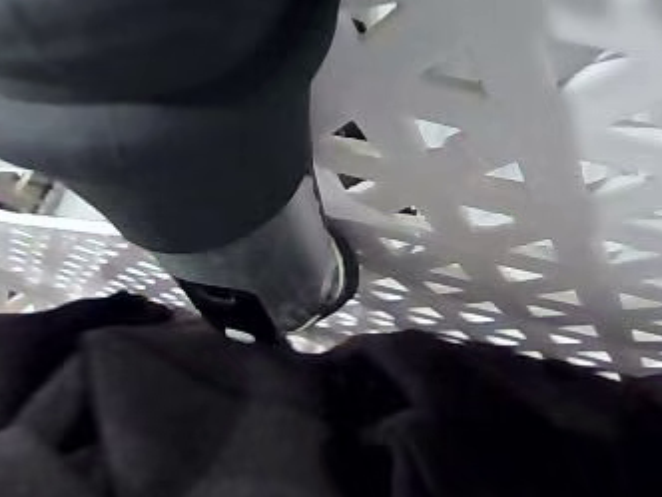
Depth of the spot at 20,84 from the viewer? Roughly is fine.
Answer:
7 cm.
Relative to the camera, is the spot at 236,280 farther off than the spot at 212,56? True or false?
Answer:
True.
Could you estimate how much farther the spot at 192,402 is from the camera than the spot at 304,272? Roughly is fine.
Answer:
3 cm.
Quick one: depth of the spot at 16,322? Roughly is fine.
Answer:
20 cm.
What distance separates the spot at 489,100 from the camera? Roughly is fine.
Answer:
8 cm.
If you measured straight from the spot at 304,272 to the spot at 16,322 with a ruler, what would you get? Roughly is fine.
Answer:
13 cm.
